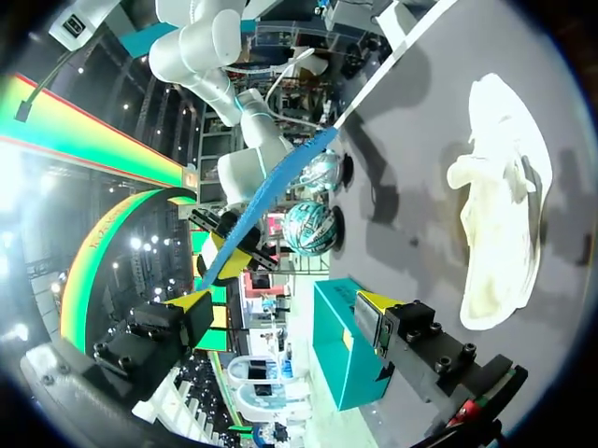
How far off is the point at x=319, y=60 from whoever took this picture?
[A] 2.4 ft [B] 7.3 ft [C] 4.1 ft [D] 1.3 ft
[B]

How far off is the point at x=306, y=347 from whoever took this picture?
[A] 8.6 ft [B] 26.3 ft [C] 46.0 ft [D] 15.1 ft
[D]

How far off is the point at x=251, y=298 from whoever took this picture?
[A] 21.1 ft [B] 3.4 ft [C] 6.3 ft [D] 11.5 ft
[A]

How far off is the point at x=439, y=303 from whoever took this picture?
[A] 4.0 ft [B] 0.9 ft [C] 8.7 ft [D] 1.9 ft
[B]

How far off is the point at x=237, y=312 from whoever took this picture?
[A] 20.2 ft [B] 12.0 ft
[A]

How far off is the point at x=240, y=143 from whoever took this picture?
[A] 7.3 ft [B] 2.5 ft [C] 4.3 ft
[A]

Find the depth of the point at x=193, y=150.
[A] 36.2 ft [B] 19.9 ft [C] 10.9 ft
[B]

